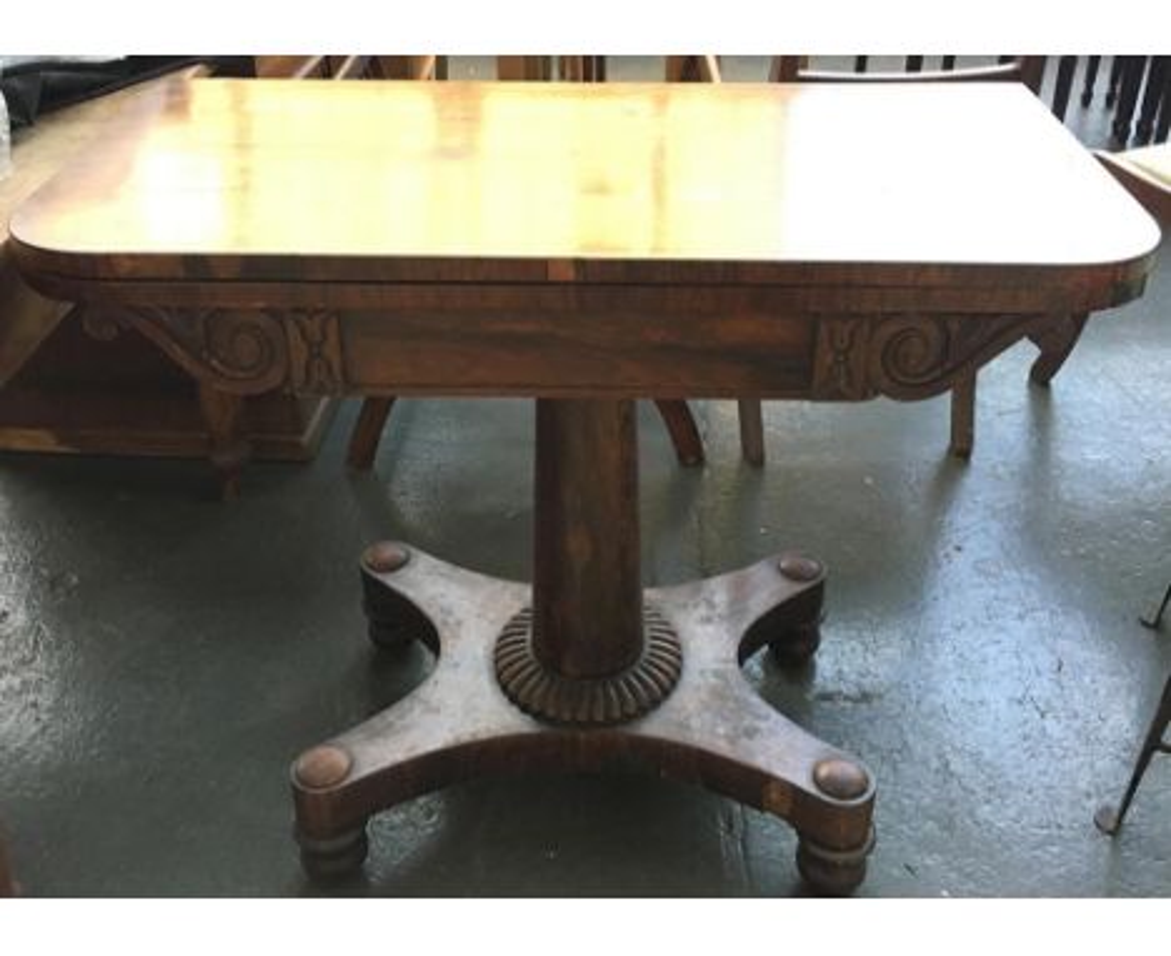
- Length of the table apron (longest side)? Give it in metres.
- 0.78 meters
- How long would the rectangular table top seen at column 591, row 191 be if I held it up to a ruler? Give it in metres.
- 0.94 meters
- Looking at this photo, is the bun foot seen at column 831, row 867 or the table apron farther from where the picture was taken?
- the bun foot
- Find the depth of the rectangular table top seen at column 591, row 191. Give it in metres.
- 1.58 meters
